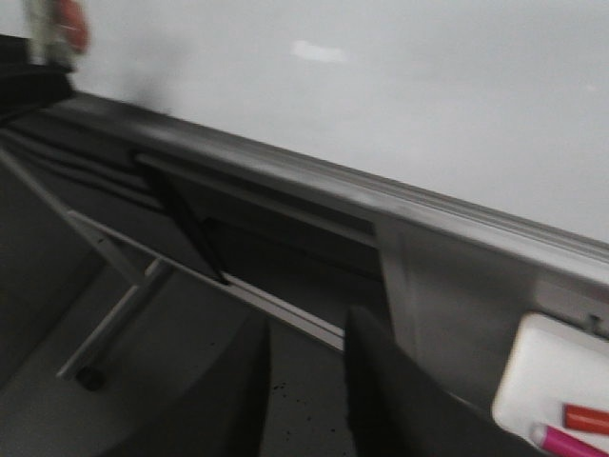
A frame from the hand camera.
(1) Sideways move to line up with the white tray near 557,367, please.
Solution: Approximately 17.2 centimetres to the right.
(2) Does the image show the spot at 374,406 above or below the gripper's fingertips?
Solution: The spot at 374,406 appears below the gripper's fingertips in the image.
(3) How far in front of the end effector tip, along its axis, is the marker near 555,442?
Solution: Estimated 12.4 centimetres.
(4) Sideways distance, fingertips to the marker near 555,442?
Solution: Best guess: 15.5 centimetres to the right.
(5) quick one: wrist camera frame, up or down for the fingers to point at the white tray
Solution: Go down to aim at the white tray.
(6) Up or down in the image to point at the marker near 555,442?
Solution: The gripper should go down.
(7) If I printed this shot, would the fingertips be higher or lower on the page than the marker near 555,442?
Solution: The fingertips are higher in the shot.
